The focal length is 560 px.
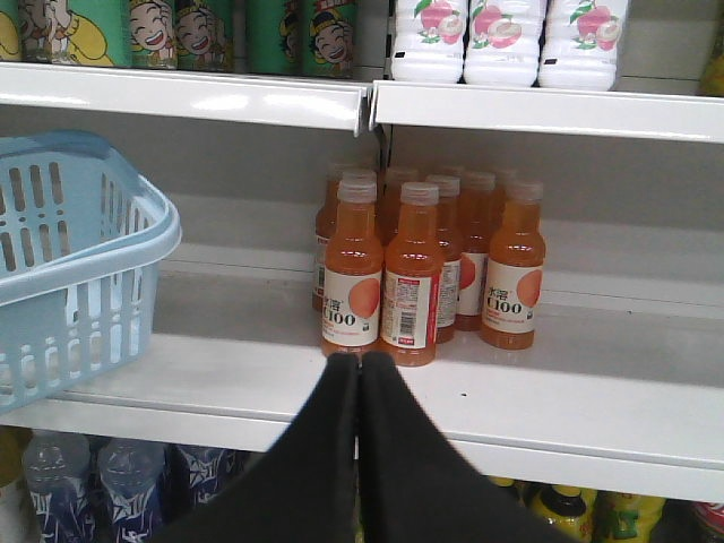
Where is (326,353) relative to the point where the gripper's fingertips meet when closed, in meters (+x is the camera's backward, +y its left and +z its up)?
(-0.503, 0.036, -0.081)

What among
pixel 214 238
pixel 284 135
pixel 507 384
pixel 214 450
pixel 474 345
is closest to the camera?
pixel 507 384

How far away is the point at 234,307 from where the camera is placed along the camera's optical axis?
2.428 feet

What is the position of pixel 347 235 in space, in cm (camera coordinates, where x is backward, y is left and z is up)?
(-58.4, 1.2, 1.9)

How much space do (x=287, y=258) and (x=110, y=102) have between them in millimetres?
436

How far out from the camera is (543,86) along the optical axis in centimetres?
48.8

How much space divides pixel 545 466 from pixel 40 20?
59.0 centimetres

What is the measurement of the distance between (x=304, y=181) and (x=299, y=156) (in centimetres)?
3.6

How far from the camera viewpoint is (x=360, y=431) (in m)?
0.096

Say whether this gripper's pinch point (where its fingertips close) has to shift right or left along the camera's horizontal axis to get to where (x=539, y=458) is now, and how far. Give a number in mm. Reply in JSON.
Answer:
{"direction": "right", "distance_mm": 157}

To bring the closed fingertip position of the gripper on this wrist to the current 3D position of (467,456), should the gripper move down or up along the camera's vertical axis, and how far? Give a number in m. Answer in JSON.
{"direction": "down", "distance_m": 0.149}

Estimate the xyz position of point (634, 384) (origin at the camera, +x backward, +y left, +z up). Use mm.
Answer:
(-607, -296, -140)

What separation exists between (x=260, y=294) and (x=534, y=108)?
0.494 m

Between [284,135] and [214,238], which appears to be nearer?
[284,135]

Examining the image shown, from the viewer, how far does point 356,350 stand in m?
0.609

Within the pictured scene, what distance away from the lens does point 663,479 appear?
48.2 centimetres

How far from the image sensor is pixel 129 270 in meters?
0.455

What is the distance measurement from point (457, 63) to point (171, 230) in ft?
0.916

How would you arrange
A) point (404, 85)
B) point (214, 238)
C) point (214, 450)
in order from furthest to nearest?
1. point (214, 238)
2. point (214, 450)
3. point (404, 85)

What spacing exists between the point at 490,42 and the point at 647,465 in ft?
1.262

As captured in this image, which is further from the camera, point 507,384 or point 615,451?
point 507,384

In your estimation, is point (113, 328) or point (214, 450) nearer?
point (113, 328)

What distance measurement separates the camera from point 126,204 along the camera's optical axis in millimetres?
522

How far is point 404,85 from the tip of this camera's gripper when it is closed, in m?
0.324

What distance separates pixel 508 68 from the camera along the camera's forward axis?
47.5cm

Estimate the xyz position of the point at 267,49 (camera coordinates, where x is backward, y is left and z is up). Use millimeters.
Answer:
(-686, 111, 250)

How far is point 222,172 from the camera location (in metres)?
0.811
